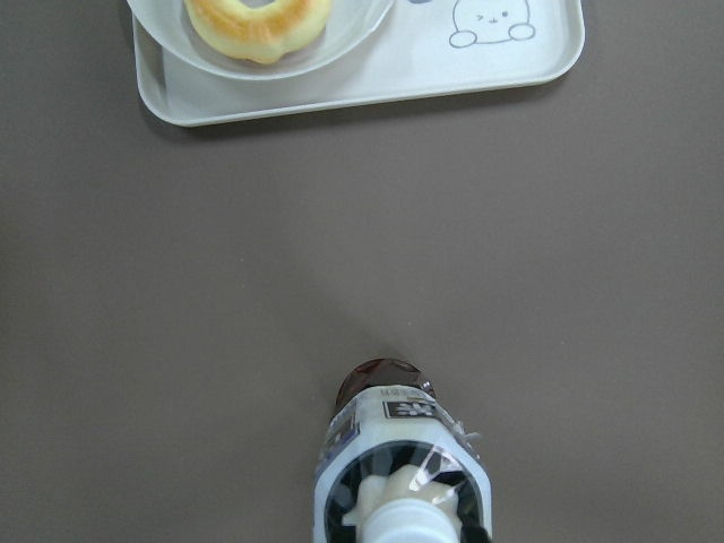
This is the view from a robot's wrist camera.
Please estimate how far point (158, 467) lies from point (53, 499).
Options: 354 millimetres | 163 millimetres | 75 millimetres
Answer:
75 millimetres
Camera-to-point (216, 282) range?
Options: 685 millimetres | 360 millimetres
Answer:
360 millimetres
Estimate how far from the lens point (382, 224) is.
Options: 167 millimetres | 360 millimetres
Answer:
360 millimetres
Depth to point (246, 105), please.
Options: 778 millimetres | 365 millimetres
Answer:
365 millimetres
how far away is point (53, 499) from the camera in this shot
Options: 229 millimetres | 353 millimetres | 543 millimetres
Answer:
353 millimetres
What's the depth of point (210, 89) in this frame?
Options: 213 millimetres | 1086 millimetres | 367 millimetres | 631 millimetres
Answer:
367 millimetres
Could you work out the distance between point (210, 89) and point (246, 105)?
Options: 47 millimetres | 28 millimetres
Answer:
28 millimetres
